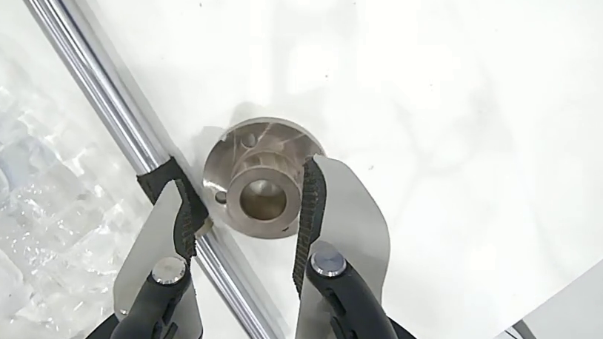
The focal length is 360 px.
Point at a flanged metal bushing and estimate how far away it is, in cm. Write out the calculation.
Pixel: (253, 175)
Opposite edges: (239, 230), (277, 119)
Apparent size = √((277 − 239)² + (230 − 119)²) = 117 px
Physical size ≈ 4.9 cm
Distance from the camera = focal length × physical size / apparent size = 360 × 4.9 / 117 = 15.1 cm
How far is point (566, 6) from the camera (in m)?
0.126
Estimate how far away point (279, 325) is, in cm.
19.7
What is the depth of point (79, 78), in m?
0.140
